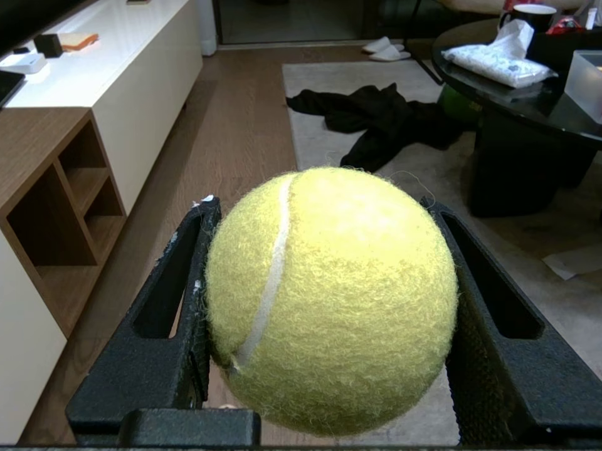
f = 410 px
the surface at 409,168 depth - 5 feet
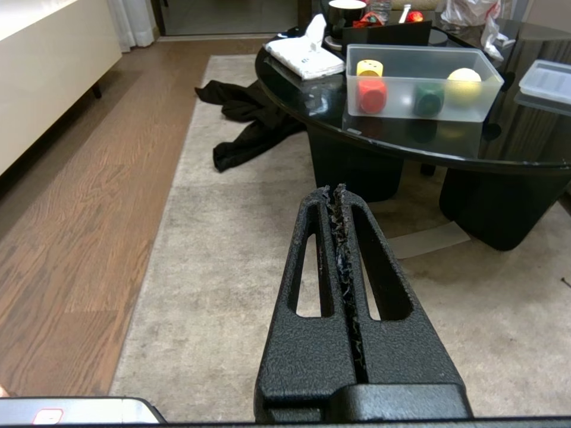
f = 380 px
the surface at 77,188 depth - 4 feet
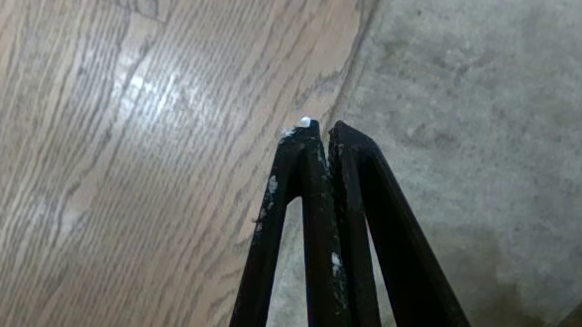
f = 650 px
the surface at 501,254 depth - 2 feet
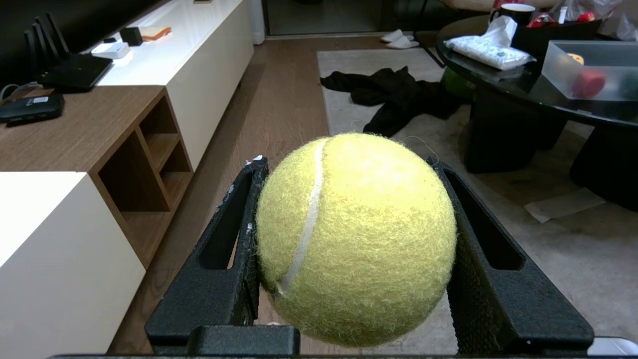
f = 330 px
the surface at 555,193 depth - 4 feet
